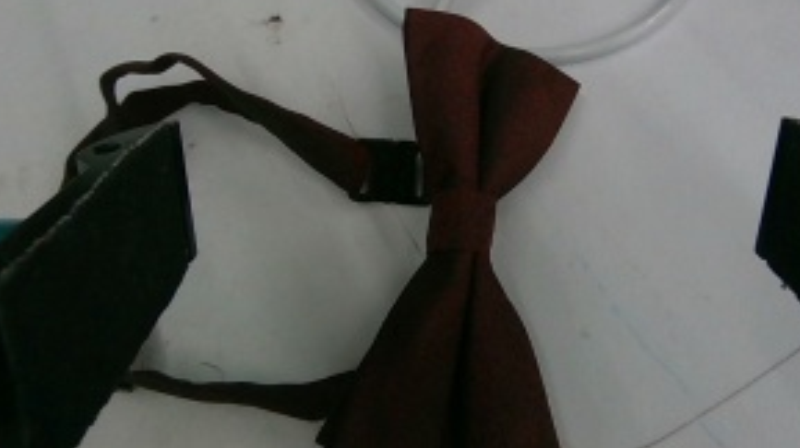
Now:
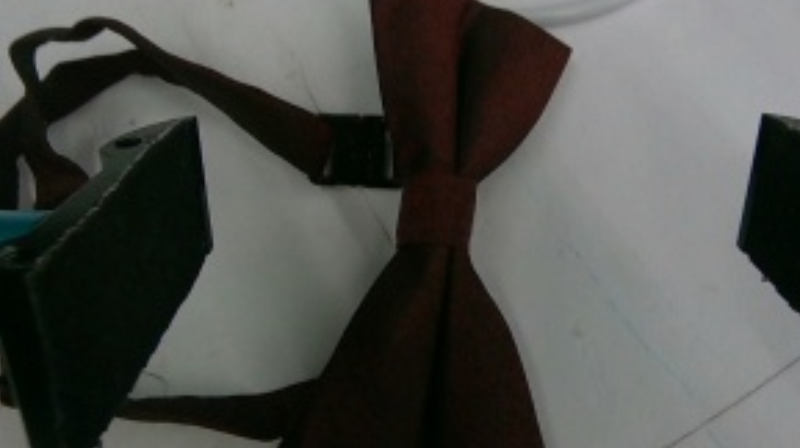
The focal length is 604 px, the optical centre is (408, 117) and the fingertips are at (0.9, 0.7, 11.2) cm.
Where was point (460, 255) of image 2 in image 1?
[483, 261]
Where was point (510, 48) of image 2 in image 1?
[526, 83]
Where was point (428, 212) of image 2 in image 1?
[454, 223]
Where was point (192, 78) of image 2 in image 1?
[248, 107]
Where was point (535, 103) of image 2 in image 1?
[548, 131]
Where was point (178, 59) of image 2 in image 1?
[237, 89]
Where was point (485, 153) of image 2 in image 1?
[504, 174]
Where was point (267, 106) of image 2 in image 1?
[312, 131]
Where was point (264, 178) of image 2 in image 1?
[307, 195]
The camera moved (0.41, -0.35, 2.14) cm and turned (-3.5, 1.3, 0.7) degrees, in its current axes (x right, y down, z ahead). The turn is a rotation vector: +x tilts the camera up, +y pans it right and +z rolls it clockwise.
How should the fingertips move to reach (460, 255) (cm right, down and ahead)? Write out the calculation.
Match in image 1: (483, 261)
Lens distortion: small
With the camera's turn undone = (483, 261) rotated by (3.5, -1.3, -0.7) degrees = (470, 221)
Disparity in y = 221 − 255 = -34 px
Pixels from centre = 221 − 117 = 104 px
Depth = (focal length × move down − pixels from centre × move ahead) ÷ disparity = (604 × (-0.35) − 104 × 2.14) ÷ (-34) = (-211.4 − 222.56) ÷ (-34) = -433.96 ÷ (-34) = 12.8 cm
Right of the camera = (x − centre x) × depth ÷ focal length = (460 − 408) × 12.8 ÷ 604 = 1.1 cm
Down from the camera = (y − centre y) × depth ÷ focal length = (255 − 117) × 12.8 ÷ 604 = 2.9 cm
Offset = (right, down, depth) − fingertips = (1.1, 2.9, 12.8) − (0.9, 0.7, 11.2) = (0.2, 2.2, 1.6) cm
Between the fingers? no
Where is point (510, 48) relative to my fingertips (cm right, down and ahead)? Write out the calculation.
Match in image 1: (526, 83)
Lens distortion: small
With the camera's turn undone = (526, 83) rotated by (3.5, -1.3, -0.7) degrees = (512, 45)
Disparity in y = 45 − 48 = -3 px, too small to triangulate
Depth by eye ≈ 15.3 cm
Right of the camera = (x − centre x) × depth ÷ focal length = (510 − 408) × 15.3 ÷ 604 = 2.6 cm
Down from the camera = (y − centre y) × depth ÷ focal length = (48 − 117) × 15.3 ÷ 604 = -1.7 cm
Offset = (right, down, depth) − fingertips = (2.6, -1.7, 15.3) − (0.9, 0.7, 11.2) = (1.7, -2.4, 4.1) cm
Between the fingers? no
